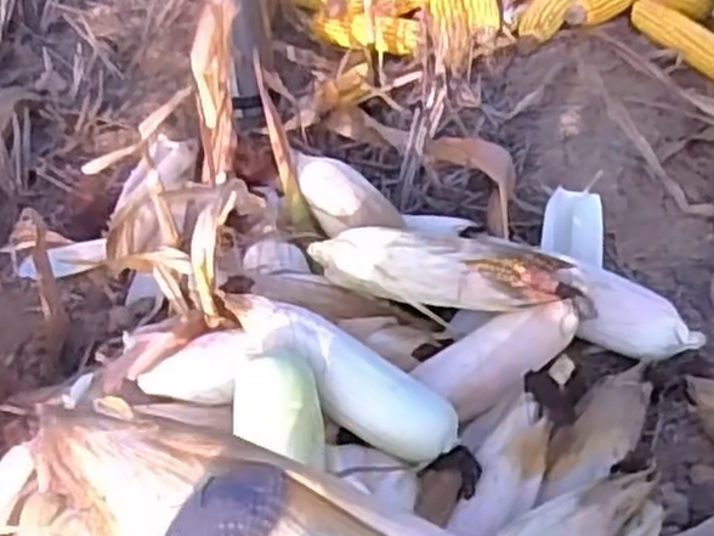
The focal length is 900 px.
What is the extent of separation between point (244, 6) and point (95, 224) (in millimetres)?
368

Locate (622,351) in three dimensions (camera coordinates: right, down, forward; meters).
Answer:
(0.263, 0.083, 0.887)

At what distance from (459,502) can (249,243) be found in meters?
0.390

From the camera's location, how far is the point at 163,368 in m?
0.811

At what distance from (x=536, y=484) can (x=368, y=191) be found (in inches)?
14.59

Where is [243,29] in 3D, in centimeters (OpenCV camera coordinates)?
(-16.0, -33.5, 126.9)

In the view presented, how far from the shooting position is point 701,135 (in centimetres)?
122.4

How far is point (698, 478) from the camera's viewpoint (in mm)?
808

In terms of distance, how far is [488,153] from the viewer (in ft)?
3.399

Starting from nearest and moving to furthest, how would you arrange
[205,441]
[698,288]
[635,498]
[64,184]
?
[205,441] → [635,498] → [698,288] → [64,184]

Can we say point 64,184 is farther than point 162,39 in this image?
No

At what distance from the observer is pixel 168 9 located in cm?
153.1

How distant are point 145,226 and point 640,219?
23.34 inches

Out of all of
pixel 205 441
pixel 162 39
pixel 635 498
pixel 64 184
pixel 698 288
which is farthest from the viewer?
pixel 162 39

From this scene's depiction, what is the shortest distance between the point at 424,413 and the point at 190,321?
0.890 ft

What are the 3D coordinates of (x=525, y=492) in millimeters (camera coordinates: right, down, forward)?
(136, 182, 729)

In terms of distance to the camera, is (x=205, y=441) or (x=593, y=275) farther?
(x=593, y=275)

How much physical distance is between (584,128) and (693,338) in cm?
37.4

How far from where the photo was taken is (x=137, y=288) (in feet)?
3.460

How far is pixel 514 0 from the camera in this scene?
55.81 inches

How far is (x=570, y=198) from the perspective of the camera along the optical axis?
1.001m

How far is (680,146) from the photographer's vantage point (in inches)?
45.97
